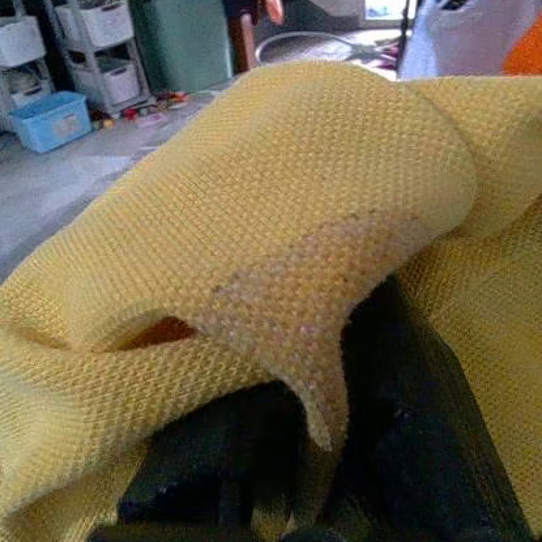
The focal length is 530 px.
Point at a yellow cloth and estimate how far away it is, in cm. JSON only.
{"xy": [513, 195], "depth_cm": 7.2}
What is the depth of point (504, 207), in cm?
7.3
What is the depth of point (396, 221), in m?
0.061
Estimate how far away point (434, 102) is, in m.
0.072
